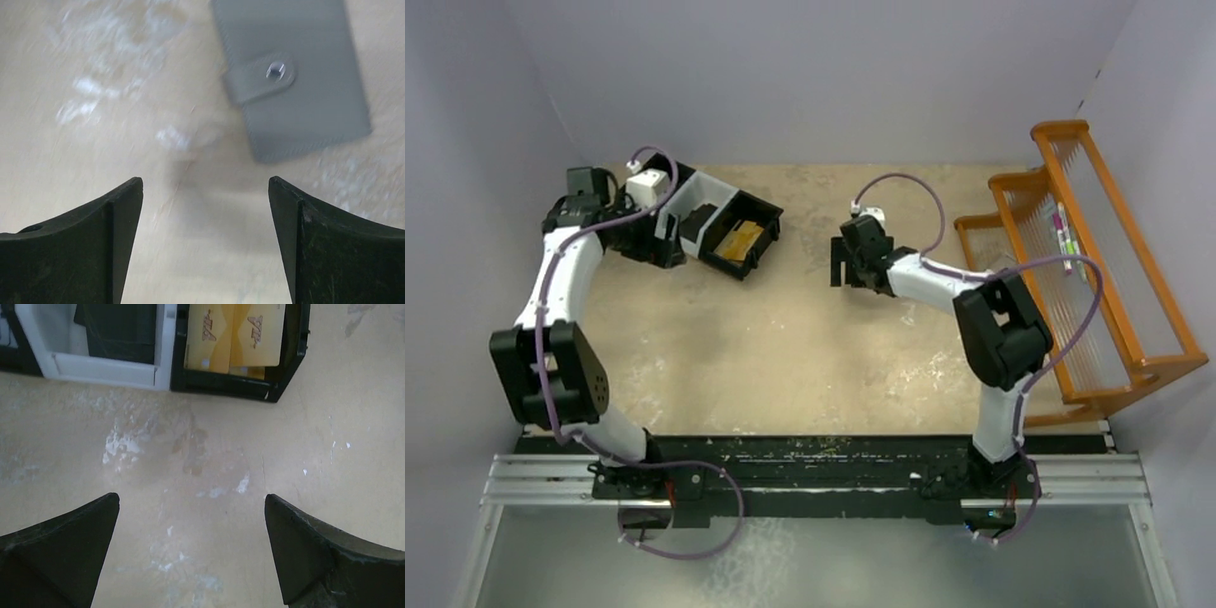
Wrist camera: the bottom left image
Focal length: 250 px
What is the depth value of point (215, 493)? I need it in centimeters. around 31.0 cm
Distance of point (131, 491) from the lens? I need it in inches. around 11.5 in
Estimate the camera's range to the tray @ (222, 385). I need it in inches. around 10.1 in
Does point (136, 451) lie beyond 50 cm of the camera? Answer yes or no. no
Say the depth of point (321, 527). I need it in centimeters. around 10.0 cm
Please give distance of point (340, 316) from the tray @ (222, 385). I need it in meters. around 0.195 m
